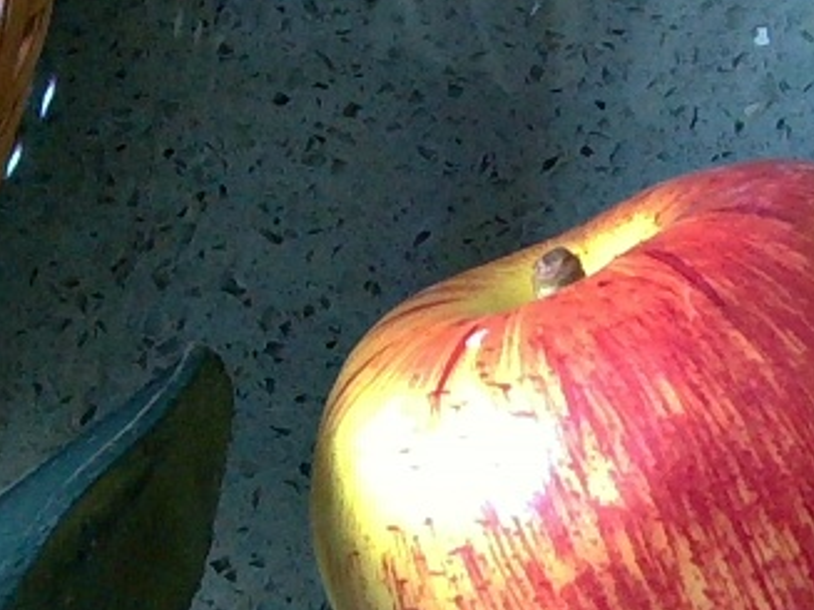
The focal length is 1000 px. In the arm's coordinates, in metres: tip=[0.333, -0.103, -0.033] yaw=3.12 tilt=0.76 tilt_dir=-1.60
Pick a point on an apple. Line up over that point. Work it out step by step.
Apple: at (685, 464)
Where the gripper would land: (620, 384)
Gap right in the picture ≈ 0.002 m
Gap up in the picture ≈ -0.007 m
Picture right, in the arm's axes = (cos(yaw), sin(yaw)) = (cos(3.12), sin(3.12)) = (-1.000, 0.022)
Picture up, in the arm's axes = (-sin(yaw), cos(yaw)) = (-0.022, -1.000)
Move = gap right × picture right + gap up × picture up = 0.002 × (-1.000, 0.022) + (-0.007) × (-0.022, -1.000) = (-0.002, 0.007) m
Target = tip + move = (0.333, -0.103) + (-0.002, 0.007) = (0.331, -0.096) m
Distance to move = √((-0.002)² + 0.007²) = 0.007 m
Lined up before the move (within 0.02 m)? 0.007 < 0.02, so yes
